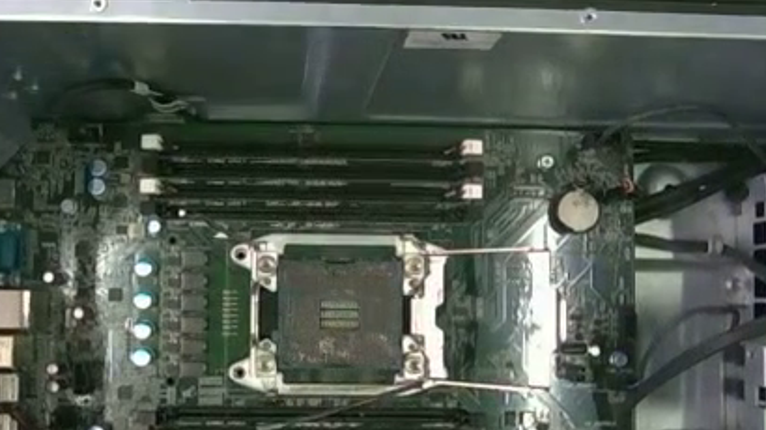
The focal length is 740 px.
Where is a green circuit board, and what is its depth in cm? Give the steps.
Location: (116, 221)
Endpoints: (17, 371), (626, 353)
Size in pixels = sqrt((626 - 17)^2 + (371 - 353)^2) = 609 px
Actual size ≈ 28.8 cm
Distance from the camera = focal length * actual size / size in pixels = 740 * 28.8 / 609 = 35.0 cm
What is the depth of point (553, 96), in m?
0.306
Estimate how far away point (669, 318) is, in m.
0.371
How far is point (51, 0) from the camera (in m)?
0.205
